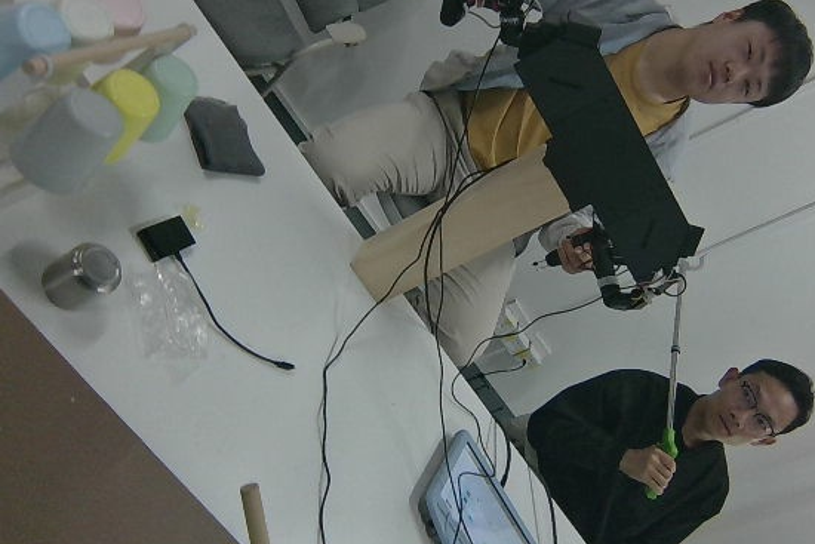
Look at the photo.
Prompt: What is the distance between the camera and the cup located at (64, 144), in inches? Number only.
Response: 24.6

